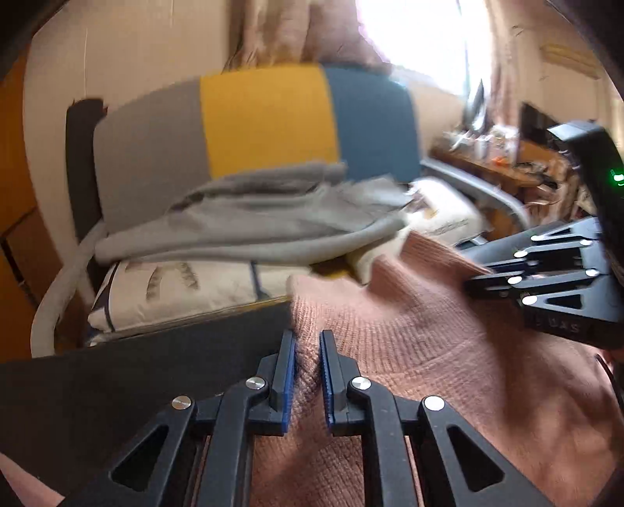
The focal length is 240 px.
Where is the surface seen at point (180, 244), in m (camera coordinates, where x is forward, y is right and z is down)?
(0.468, -0.272, -0.057)

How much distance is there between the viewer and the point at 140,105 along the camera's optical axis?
1.534ft

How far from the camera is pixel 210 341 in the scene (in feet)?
0.685

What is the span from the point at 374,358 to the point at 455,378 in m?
0.060

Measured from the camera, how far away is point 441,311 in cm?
15.3

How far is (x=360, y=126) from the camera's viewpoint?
0.688 meters

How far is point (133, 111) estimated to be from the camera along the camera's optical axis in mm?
467

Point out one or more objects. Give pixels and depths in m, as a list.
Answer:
- pink knit sweater [429,371]: 0.125 m
- grey garment [254,226]: 0.500 m
- black leather tabletop [117,390]: 0.156 m

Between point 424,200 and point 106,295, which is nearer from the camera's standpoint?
point 106,295

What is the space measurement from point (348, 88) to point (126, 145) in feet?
2.417

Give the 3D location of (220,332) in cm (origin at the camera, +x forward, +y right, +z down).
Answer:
(21.7, -8.2, 6.0)

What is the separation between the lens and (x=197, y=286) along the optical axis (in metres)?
0.423

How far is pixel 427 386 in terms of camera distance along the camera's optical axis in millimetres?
119

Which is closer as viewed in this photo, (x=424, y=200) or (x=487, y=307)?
(x=487, y=307)

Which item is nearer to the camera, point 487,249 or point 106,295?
point 487,249

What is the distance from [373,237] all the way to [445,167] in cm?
61.0

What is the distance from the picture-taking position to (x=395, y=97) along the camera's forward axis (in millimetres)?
688

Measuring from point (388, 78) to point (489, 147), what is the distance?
2.354ft
